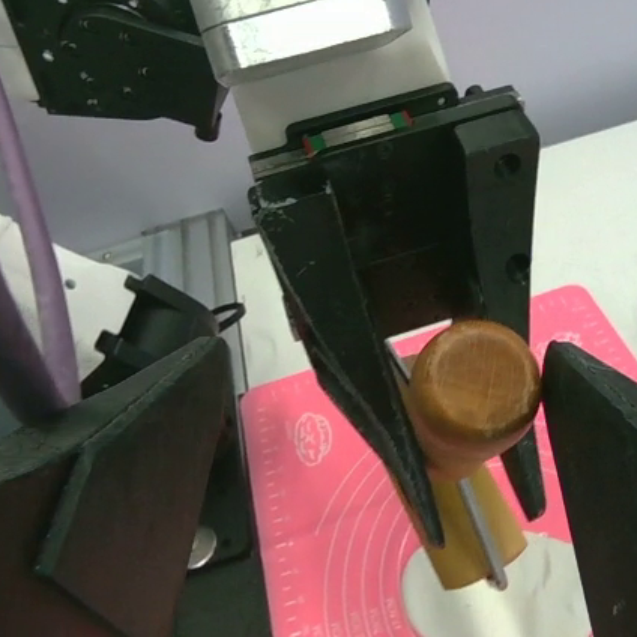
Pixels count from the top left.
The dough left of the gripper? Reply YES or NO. NO
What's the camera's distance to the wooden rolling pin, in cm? 13.2 centimeters or so.
